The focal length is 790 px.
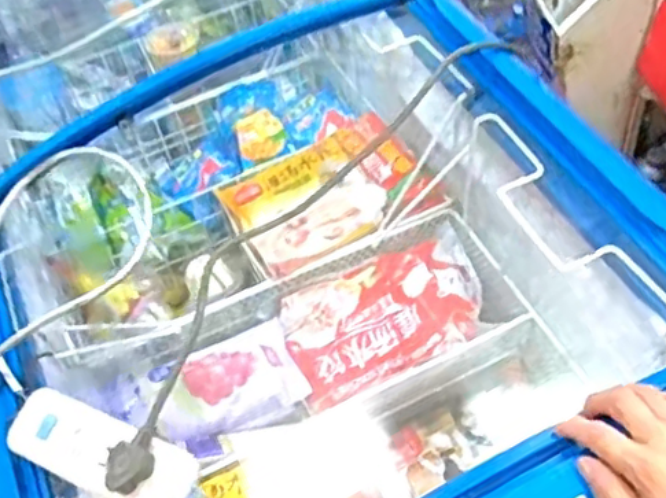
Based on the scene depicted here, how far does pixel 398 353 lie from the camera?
2.717 feet

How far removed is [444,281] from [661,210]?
25.7 cm

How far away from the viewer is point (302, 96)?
3.922 ft

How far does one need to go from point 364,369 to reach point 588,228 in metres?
0.27

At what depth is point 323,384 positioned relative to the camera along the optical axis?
0.82m

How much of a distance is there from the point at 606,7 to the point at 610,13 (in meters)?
0.01

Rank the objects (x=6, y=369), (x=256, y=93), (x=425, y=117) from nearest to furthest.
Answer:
(x=6, y=369) < (x=425, y=117) < (x=256, y=93)

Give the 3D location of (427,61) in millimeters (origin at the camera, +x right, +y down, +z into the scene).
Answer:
(108, -215, 903)

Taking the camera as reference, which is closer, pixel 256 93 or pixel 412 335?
pixel 412 335

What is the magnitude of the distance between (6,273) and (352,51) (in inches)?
21.48

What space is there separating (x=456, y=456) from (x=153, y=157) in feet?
1.97

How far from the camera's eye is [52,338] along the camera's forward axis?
2.729ft

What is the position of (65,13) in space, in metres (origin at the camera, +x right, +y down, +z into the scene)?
(-0.490, -0.432, 1.458)

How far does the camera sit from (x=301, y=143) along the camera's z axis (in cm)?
111.4

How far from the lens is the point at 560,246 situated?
730 mm

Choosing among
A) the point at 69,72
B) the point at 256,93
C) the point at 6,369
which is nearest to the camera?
the point at 6,369

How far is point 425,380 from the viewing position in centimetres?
81.4

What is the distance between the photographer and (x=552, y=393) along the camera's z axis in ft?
2.65

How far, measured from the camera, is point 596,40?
4.485 feet

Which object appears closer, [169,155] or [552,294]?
[552,294]

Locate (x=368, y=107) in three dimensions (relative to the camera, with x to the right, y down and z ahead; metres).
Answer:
(0.048, -0.190, 1.063)

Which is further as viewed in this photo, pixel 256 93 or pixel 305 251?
pixel 256 93

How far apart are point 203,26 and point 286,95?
239mm
